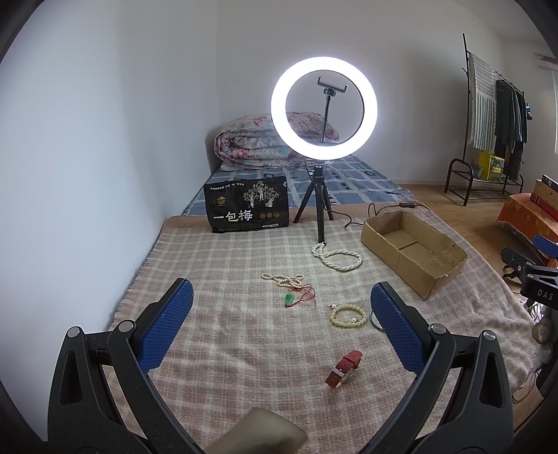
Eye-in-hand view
the spot at x=105, y=284 vs the spot at x=128, y=92 nearer: spot at x=105, y=284
the spot at x=268, y=217 distance to camera (cm): 61.3
depth at the spot at x=424, y=152 (cm): 171.2
farther target (the spot at x=410, y=373, the spot at x=376, y=339): spot at x=376, y=339
camera depth of the spot at x=189, y=374 (cm): 24.8
true distance the spot at x=424, y=152 to the spot at x=376, y=339 (cm): 210.0
the spot at x=105, y=284 distance from the spot at x=128, y=92 (cm): 47.9
